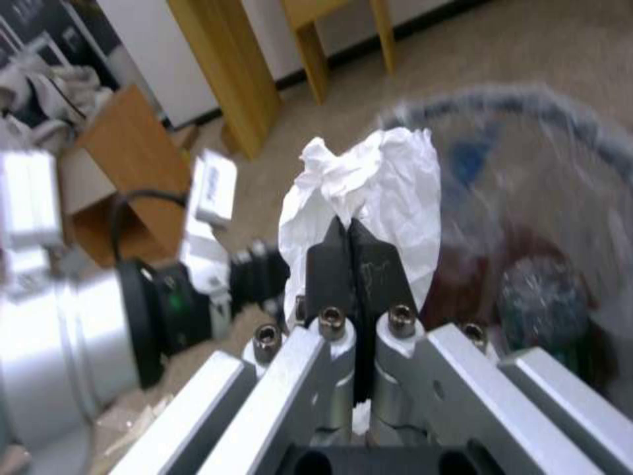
Q1. ok so pixel <250, 88> and pixel <281, 187>, which one is further away from the camera in this shot
A1. pixel <250, 88>

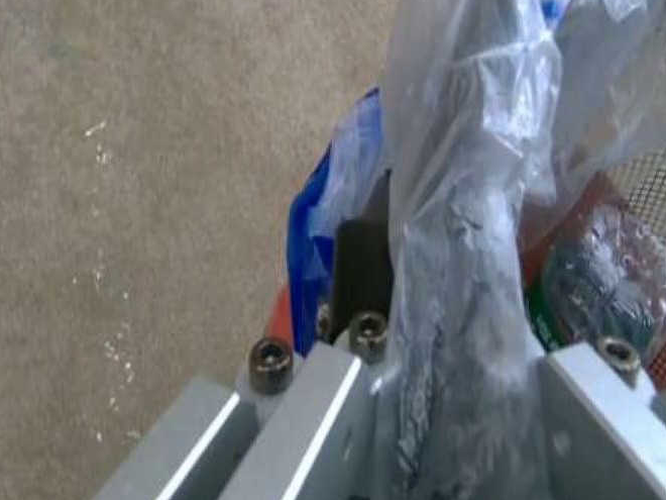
Q2. ok so pixel <255, 202> and pixel <116, 445>, which one is further away from the camera in this shot
A2. pixel <255, 202>

